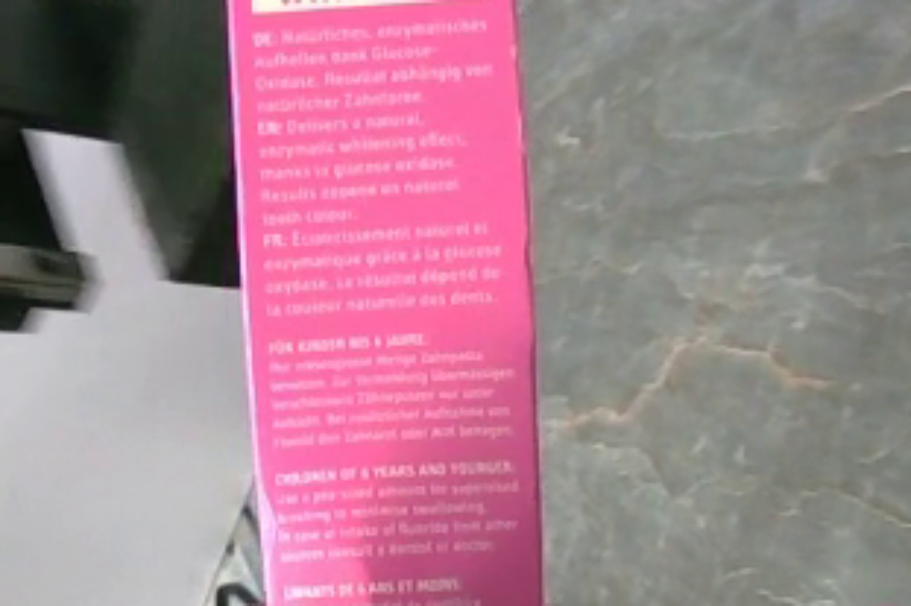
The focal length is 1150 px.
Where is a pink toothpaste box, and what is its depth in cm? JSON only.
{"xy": [376, 106], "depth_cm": 12.4}
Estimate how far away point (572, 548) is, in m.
0.45
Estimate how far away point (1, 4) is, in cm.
26.0
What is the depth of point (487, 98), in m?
0.12
